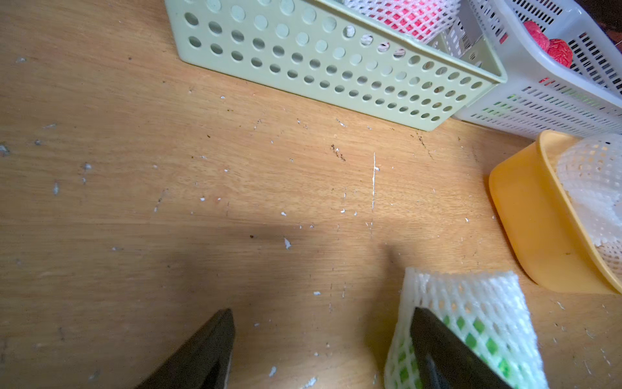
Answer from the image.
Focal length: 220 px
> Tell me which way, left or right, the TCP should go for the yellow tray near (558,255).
right
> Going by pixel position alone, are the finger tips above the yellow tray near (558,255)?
no
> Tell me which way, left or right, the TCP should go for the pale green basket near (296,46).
left
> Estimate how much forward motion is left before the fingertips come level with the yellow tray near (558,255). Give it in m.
0.095
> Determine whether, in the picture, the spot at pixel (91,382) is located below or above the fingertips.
below
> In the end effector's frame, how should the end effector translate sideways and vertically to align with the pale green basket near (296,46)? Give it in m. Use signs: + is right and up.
(-0.016, 0.108)
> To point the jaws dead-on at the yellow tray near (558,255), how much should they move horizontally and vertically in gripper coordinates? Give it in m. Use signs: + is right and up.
(0.222, -0.049)
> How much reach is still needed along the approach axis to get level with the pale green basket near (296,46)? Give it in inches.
5.2
